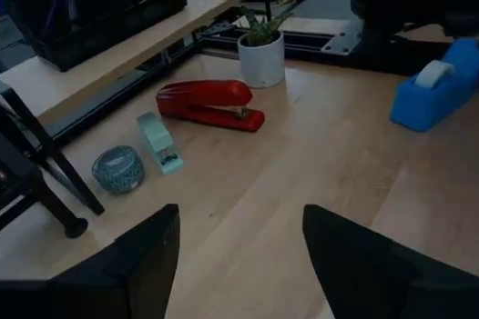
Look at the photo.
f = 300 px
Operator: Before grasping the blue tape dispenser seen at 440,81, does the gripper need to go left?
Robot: nope
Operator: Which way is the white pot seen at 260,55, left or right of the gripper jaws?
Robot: right
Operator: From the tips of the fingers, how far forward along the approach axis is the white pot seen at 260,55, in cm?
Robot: 39.5 cm
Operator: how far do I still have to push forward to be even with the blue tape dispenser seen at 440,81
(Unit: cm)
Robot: 24.5 cm
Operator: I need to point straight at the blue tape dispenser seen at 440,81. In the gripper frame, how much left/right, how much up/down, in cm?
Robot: right 24.3 cm and up 3.4 cm
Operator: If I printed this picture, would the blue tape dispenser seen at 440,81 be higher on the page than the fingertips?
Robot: yep
